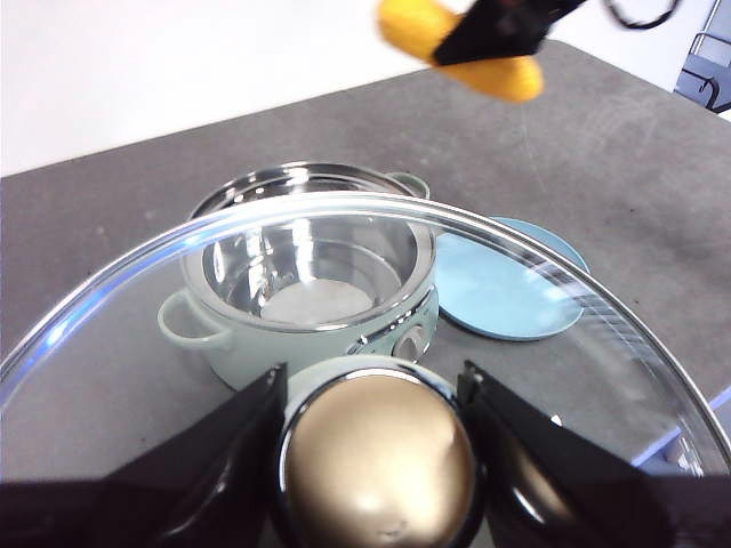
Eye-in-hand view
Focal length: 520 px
Please tell me the depth of the spot at column 374, row 55 as seen from the camera. (Unit: centimeters)
Answer: 100.2 cm
Depth to the plate at column 503, row 297, please. (Unit: centimeters)
Answer: 60.9 cm
Camera-to-steamer at column 310, row 287 range in centimeters?
Answer: 55.5 cm
Which of the spot at column 608, row 230 and the spot at column 564, row 143 is at the front, depth-wise?
Answer: the spot at column 608, row 230
Estimate the distance from the camera to the raised corn at column 493, row 78. (Unit: centimeters)
Answer: 36.9 cm
Depth order question: does the spot at column 419, row 264 come after the spot at column 137, row 263 going away from the camera? Write 1 for yes and 0 for no.
Answer: 1
